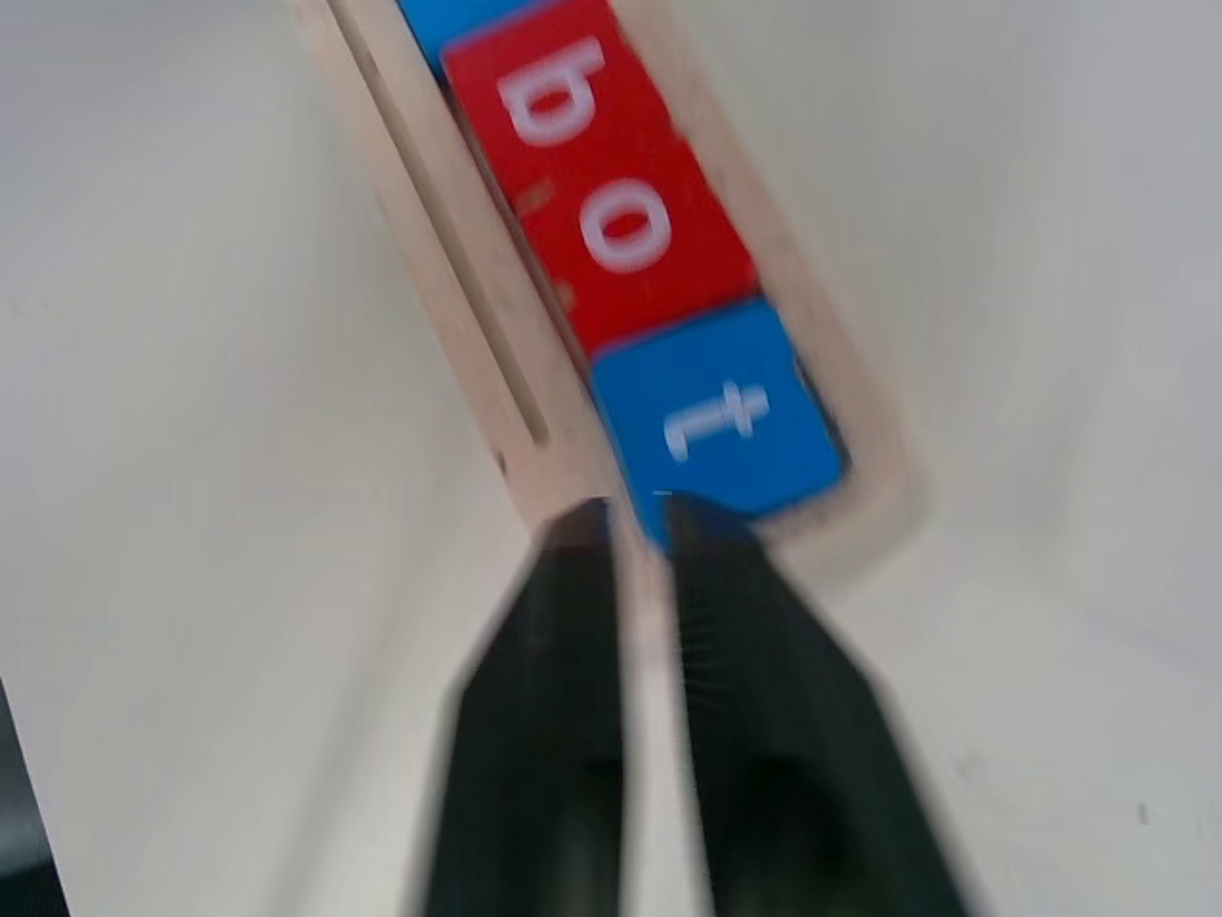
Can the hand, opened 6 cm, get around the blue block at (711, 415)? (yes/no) yes
